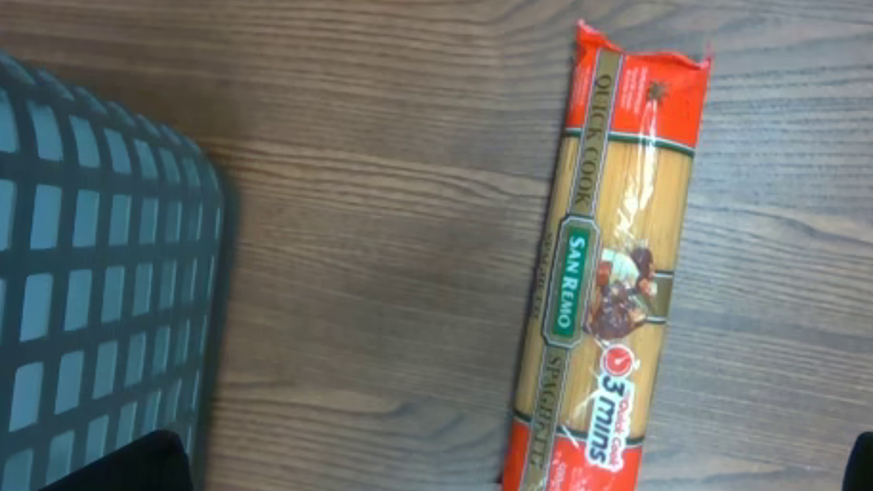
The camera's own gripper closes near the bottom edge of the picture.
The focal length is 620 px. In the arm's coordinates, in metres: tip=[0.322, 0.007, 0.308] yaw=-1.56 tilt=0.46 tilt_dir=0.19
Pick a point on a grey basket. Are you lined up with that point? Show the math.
Grey basket: pixel (60, 197)
Going straight down, the gripper lands at: (545, 304)
Offset right in the picture ≈ -0.190 m
Offset up in the picture ≈ 0.052 m
Picture right, in the arm's axes = (cos(yaw), sin(yaw)) = (cos(-1.56), sin(-1.56)) = (0.011, -1.000)
Picture up, in the arm's axes = (-sin(yaw), cos(yaw)) = (1.000, 0.011)
Move = offset right × picture right + offset up × picture up = -0.190 × (0.011, -1.000) + 0.052 × (1.000, 0.011) = (0.050, 0.191) m
Goal = tip + move = (0.322, 0.007) + (0.050, 0.191) = (0.372, 0.198) m
Length of the move = √(0.050² + 0.191²) = 0.197 m
Lined up (within 0.02 m)? 0.197 ≥ 0.02, so no
